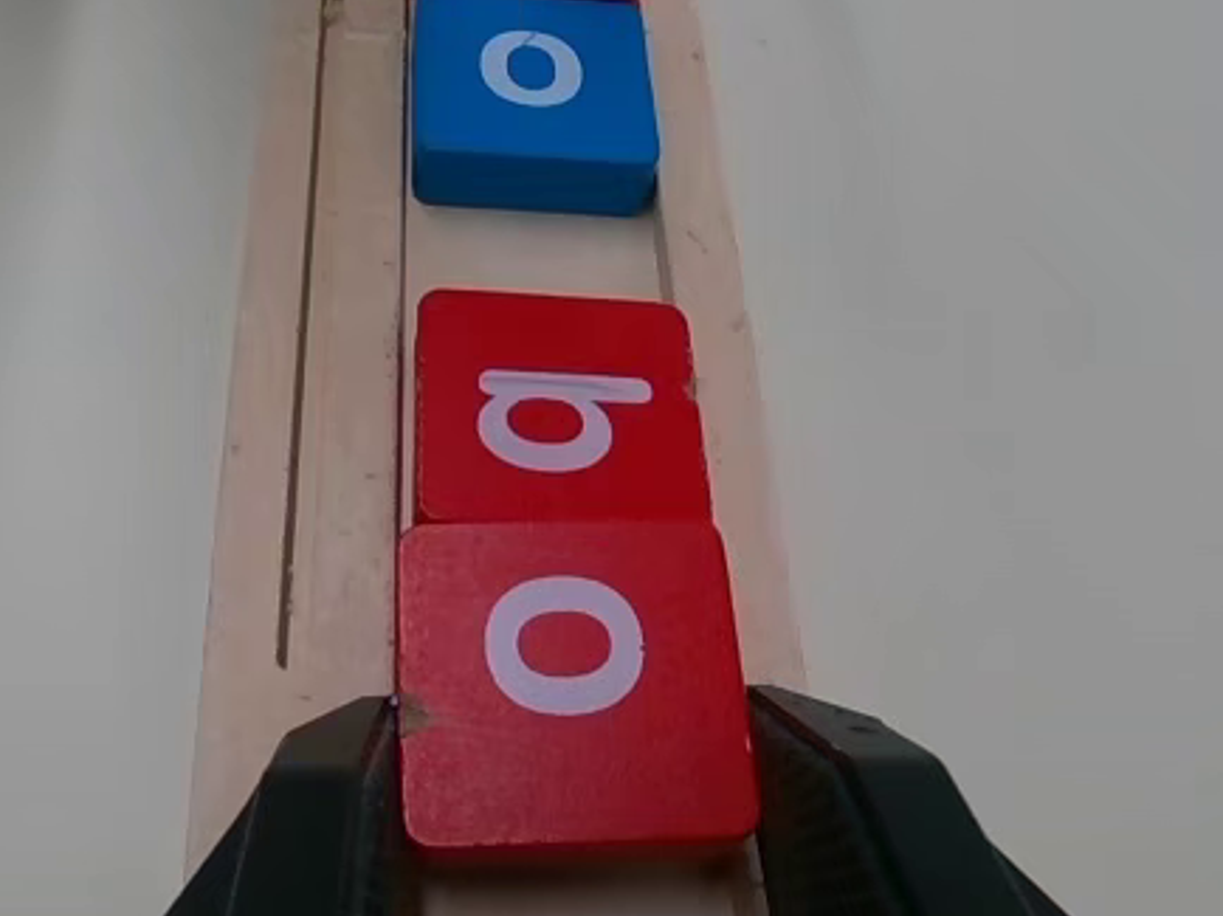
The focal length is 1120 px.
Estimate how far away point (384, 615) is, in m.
0.119
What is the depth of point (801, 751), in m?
0.086
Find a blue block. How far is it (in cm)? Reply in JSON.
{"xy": [534, 102], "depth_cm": 14.5}
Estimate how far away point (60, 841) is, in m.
0.111
